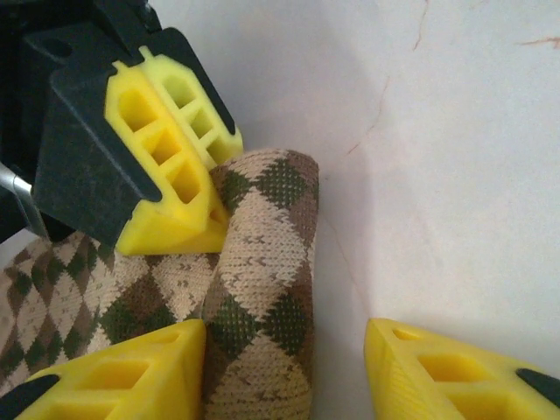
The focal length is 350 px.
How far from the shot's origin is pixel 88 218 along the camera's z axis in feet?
0.34

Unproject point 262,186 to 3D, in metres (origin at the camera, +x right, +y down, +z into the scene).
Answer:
(-0.005, -0.006, 0.098)

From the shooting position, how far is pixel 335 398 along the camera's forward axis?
0.10 m

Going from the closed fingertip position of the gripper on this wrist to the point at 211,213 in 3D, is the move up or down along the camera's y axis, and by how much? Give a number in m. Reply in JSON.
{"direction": "up", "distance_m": 0.034}

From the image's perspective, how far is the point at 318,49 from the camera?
143 millimetres

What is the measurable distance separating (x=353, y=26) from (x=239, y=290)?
0.11 metres

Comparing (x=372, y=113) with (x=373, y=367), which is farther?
(x=372, y=113)

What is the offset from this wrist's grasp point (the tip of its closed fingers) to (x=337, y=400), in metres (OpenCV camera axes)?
(0.015, 0.020, 0.005)

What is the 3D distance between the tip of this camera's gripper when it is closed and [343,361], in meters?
0.02

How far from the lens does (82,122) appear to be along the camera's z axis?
0.08 m

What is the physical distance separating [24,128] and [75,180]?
0.080 feet

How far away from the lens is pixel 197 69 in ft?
0.37

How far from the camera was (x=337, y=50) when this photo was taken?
138 mm

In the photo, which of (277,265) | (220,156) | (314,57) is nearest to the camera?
(277,265)

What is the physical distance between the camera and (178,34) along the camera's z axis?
109 mm

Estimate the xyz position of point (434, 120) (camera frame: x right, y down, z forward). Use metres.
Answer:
(0.049, -0.028, 0.108)

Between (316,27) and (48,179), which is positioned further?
(316,27)

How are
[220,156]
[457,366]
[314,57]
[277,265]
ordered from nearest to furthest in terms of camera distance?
[457,366], [277,265], [220,156], [314,57]

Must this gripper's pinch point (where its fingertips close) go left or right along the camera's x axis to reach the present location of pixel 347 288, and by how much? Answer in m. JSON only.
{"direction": "right", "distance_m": 0.019}

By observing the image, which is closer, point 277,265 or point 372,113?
point 277,265

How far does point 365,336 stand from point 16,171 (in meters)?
0.12

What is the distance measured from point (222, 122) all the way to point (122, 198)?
4.4 centimetres

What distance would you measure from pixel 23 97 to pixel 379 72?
112mm

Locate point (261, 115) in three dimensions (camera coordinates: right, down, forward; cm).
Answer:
(-0.8, -4.1, 15.0)

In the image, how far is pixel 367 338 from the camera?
92mm

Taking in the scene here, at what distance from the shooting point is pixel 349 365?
0.327ft

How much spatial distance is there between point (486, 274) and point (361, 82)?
0.08 meters
